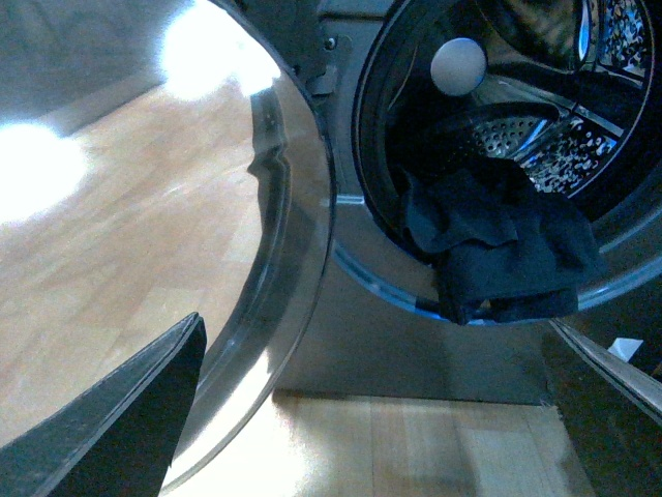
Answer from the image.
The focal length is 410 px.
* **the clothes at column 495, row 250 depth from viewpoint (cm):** 49.1
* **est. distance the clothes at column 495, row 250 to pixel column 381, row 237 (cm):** 13.7
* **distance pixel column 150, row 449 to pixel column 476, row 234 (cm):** 46.9
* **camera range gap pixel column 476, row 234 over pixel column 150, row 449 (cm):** 41.5
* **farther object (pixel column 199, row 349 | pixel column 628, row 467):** pixel column 199, row 349
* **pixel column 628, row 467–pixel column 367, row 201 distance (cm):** 43.2
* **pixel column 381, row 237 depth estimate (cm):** 51.6
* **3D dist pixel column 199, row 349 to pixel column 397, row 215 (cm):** 43.5
